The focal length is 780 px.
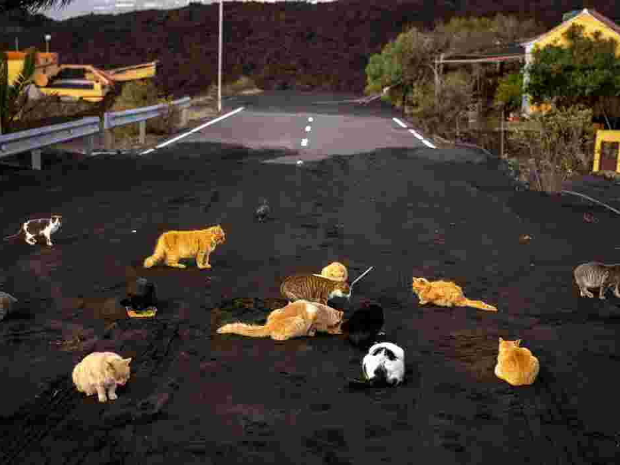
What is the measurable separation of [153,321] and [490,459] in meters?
3.31

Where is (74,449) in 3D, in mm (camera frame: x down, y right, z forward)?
(1201, -1306, 4334)

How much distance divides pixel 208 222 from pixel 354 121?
21359 mm

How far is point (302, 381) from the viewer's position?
5.32 metres

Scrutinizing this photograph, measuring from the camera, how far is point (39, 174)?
15.2 meters

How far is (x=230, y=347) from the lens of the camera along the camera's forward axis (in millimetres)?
6001

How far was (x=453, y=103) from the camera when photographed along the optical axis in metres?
26.8

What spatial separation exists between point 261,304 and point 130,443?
2.77 m

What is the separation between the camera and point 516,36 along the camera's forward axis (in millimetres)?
65143

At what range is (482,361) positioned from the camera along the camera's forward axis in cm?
576

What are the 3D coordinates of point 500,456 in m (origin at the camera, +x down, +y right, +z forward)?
(1.23, 1.04, 4.30)

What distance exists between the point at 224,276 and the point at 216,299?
850mm

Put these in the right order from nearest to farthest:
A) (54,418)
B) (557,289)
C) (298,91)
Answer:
(54,418), (557,289), (298,91)

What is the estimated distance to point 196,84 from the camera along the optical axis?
76.8 m

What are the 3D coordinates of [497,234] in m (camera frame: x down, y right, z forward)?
(0.03, 2.47, 10.33)

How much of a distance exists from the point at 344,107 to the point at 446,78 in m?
8.39

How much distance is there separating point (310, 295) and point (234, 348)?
1.02m

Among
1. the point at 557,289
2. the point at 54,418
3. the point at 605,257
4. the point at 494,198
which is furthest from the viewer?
the point at 494,198

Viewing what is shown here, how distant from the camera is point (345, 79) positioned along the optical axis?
258ft

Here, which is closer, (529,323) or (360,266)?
(529,323)

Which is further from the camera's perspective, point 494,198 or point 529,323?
point 494,198

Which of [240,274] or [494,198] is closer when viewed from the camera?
[240,274]

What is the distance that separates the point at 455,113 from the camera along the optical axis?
26.6 metres
